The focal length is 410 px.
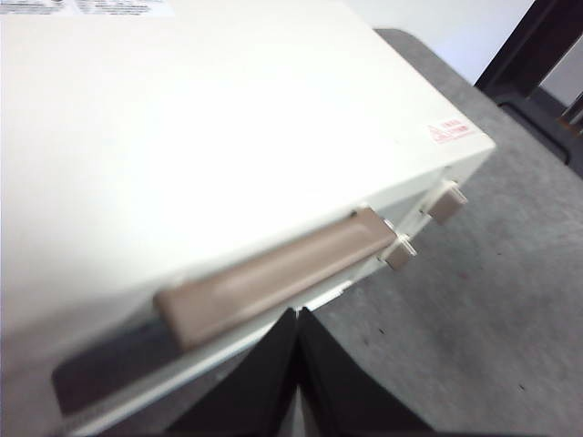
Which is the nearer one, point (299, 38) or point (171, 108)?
point (171, 108)

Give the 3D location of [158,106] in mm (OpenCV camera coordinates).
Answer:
(-75, -60, 222)

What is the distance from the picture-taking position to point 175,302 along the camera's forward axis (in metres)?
0.173

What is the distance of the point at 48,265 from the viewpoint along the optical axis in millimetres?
150

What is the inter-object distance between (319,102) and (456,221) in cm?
38.8

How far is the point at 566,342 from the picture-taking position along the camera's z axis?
0.511m

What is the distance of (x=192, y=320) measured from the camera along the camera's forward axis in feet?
0.555

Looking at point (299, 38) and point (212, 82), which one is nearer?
point (212, 82)

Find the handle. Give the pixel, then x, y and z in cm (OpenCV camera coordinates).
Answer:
(273, 282), at (-1.1, 3.0, 19.3)

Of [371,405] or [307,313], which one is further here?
[307,313]

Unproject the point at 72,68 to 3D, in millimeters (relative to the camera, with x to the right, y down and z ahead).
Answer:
(-118, -79, 218)

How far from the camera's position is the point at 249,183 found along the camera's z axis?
21.0 centimetres

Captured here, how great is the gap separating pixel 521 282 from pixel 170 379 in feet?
1.540

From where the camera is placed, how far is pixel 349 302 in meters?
0.440

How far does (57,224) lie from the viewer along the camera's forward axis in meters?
0.161

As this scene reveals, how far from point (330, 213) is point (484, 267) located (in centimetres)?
40.4

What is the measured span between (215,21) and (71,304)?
0.760ft

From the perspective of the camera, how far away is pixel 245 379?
0.083 m
